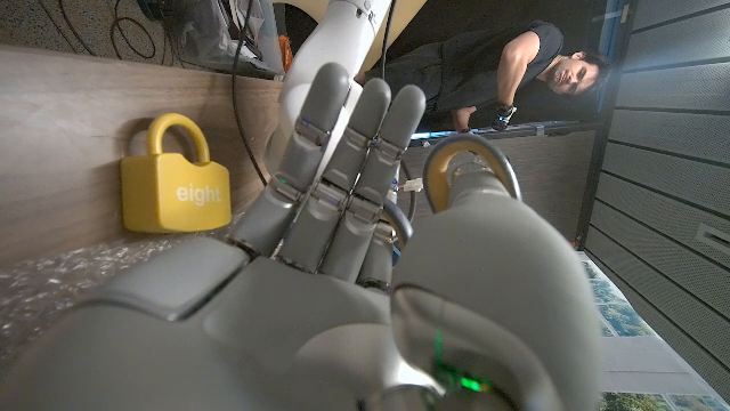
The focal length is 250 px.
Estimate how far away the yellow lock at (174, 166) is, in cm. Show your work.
Physical size ~ 7.9 cm
Edges: (172, 113), (177, 230)
Size in the image = sqrt((177 - 172)**2 + (230 - 113)**2) = 117 px
Depth = focal length * physical size / size in the image = 250 * 7.9 / 117 = 16.9 cm
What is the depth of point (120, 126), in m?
0.17
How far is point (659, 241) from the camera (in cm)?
141.3
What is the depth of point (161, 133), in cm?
17.2
